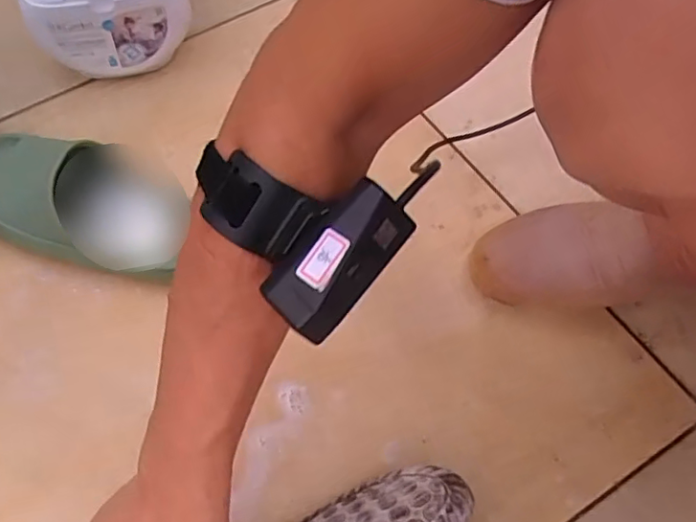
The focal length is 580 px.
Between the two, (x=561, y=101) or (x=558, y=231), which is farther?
(x=558, y=231)

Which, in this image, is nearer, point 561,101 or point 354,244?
point 561,101

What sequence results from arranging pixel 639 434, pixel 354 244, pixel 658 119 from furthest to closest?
pixel 639 434 > pixel 354 244 > pixel 658 119

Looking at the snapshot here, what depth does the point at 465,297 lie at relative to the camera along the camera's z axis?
541 mm

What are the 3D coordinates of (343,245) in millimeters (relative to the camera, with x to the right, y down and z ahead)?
(-3, -6, 245)

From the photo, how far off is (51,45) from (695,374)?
0.663 metres

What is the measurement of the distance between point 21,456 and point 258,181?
13.26 inches

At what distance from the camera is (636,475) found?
483mm

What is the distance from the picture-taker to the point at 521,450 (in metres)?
0.483

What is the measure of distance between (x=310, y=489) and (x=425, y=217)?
0.873 feet

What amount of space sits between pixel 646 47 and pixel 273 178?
0.143 metres

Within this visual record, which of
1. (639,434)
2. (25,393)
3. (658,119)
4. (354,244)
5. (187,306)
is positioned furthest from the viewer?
(639,434)

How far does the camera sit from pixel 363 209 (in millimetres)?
248

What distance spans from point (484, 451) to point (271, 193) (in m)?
0.318

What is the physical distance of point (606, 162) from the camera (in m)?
0.209

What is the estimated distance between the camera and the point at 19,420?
1.433 ft

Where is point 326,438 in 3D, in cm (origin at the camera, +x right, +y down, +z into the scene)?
(-1.9, 14.2, 46.8)

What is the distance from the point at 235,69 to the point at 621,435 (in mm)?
522

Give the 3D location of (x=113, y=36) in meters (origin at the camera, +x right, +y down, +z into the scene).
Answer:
(-0.237, -0.226, 0.557)

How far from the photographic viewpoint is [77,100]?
23.78 inches

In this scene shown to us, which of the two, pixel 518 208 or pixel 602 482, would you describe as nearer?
pixel 602 482

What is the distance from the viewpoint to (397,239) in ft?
0.849

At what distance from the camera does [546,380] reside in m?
0.513
